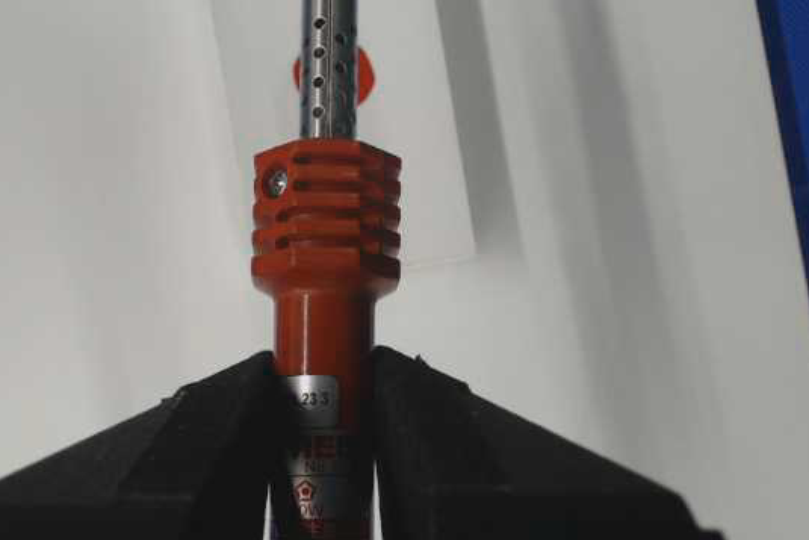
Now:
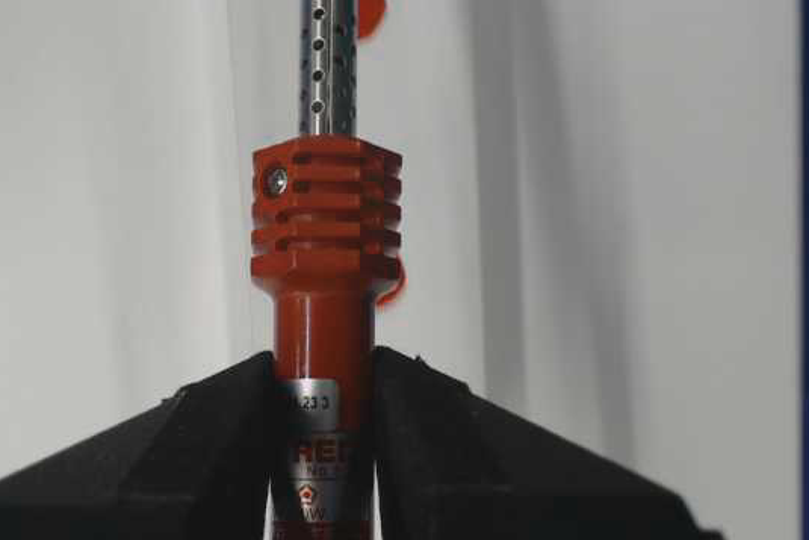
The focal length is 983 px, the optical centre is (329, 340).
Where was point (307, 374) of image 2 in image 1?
moved
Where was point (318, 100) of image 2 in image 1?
moved
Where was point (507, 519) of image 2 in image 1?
on the gripper
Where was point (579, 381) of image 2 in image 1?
[569, 181]
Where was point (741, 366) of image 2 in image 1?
[729, 149]
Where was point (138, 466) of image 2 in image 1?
on the gripper
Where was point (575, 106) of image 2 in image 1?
out of view
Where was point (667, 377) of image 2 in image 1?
[656, 168]
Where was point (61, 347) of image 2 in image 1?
[67, 201]
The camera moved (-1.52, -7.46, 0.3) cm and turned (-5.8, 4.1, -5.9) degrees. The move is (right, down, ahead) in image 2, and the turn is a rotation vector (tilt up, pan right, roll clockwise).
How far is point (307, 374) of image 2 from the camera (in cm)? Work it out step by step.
Match in image 1: it moved, so can't triangulate
Depth by eye ~ 15.1 cm
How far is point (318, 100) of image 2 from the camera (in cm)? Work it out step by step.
Match in image 1: it moved, so can't triangulate
Depth by eye ~ 15.6 cm
